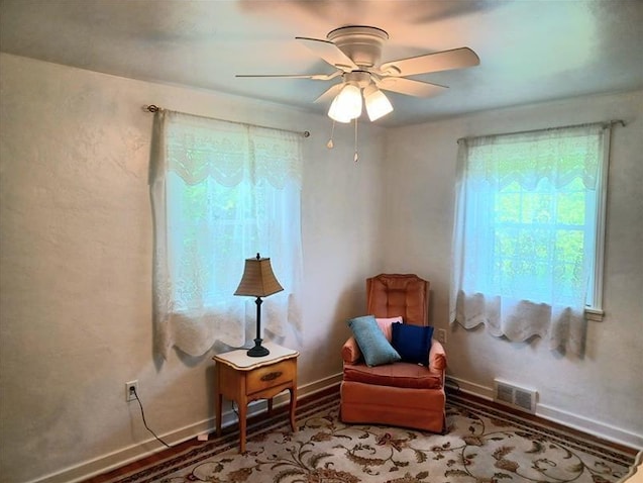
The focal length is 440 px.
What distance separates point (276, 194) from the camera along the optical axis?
337 centimetres

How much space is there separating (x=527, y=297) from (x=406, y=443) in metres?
1.45

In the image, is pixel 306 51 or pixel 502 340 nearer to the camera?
pixel 306 51

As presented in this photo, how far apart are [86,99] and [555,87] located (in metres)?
2.92

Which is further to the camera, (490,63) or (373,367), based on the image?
(373,367)

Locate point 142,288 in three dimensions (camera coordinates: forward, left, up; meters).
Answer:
(2.80, 1.14, -0.30)

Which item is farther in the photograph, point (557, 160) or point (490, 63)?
point (557, 160)

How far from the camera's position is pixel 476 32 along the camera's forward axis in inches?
77.0

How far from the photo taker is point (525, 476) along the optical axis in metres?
2.63

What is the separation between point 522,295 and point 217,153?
2.54 meters

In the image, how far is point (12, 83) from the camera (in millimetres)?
2274

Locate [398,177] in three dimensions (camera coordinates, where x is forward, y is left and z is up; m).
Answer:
(4.34, -0.76, 0.63)

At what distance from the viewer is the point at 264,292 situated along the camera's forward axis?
2951 mm

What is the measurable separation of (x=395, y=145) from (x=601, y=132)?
1.80 meters

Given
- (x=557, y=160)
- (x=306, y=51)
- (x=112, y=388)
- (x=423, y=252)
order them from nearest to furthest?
(x=306, y=51) < (x=112, y=388) < (x=557, y=160) < (x=423, y=252)

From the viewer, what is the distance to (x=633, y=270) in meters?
2.96

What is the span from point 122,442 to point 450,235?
3.00 m

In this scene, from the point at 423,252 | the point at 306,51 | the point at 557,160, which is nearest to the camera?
the point at 306,51

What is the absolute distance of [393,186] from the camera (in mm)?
4388

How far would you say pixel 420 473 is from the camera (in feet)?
8.65

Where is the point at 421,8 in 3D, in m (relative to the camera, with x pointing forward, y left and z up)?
(1.72, -0.39, 0.91)

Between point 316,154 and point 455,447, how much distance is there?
2472 millimetres

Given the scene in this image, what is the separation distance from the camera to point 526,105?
3391mm
